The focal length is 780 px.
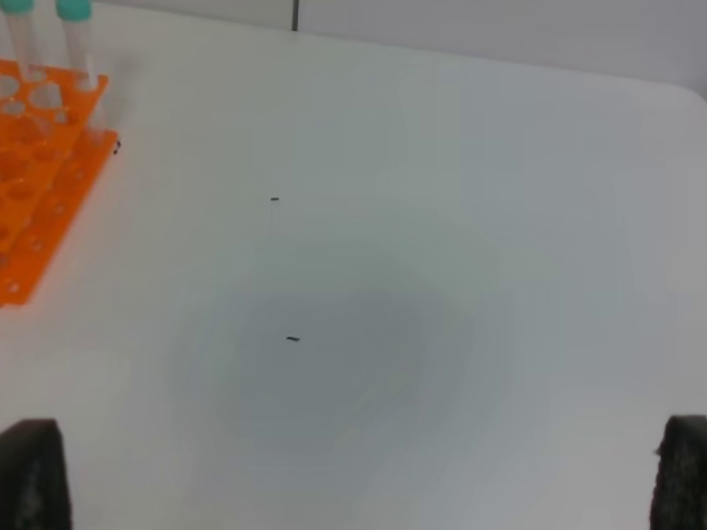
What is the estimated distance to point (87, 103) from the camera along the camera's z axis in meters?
0.537

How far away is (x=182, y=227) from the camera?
0.531 meters

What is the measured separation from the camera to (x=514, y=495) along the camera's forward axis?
1.380 feet

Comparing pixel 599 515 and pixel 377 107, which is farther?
pixel 377 107

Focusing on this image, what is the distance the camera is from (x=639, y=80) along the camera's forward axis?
71.4cm

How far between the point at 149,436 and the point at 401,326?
16.6 cm

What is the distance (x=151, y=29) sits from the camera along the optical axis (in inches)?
27.25

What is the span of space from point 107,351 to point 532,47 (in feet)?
1.506

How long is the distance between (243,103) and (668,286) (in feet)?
1.138

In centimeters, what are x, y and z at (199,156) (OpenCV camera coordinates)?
(-11.4, -8.0, 58.3)

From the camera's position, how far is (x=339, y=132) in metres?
0.620

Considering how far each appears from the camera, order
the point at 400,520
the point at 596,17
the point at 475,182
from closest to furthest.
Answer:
the point at 400,520 → the point at 475,182 → the point at 596,17

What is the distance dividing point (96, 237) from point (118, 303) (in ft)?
0.198

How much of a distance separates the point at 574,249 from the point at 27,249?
1.194 ft

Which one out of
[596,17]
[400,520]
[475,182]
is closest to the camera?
[400,520]

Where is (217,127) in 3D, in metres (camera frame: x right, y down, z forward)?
(-0.105, -0.107, 0.608)

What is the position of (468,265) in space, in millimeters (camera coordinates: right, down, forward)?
(78, 0, 534)

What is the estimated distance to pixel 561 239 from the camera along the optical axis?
0.561 meters

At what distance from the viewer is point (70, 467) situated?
1.326 feet

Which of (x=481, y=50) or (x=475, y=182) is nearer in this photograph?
(x=475, y=182)

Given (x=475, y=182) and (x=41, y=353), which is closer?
(x=41, y=353)

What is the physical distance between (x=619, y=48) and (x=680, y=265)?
236 millimetres

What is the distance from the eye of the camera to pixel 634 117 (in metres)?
0.673
